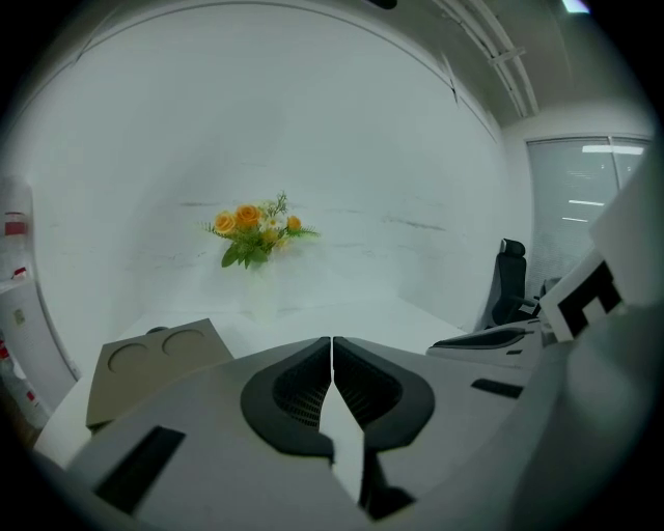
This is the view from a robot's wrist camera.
What's the range from the camera to the surface at <439, 258> (mm)?
Answer:
~676mm
What's the z-distance of the surface at <299, 393> from the camera (mm)?
Answer:
~68mm
Am I right that the surface at <350, 151> is closer to the camera than the surface at <439, 275>, or not? (yes/no)
Answer:
Yes
Okay, the surface at <407, 288> versus the surface at <346, 129>: which one's closer to the camera?
Answer:
The surface at <346, 129>
What depth would a depth sensor at the camera report for the surface at <217, 285> (mm)?
Answer:
~365mm
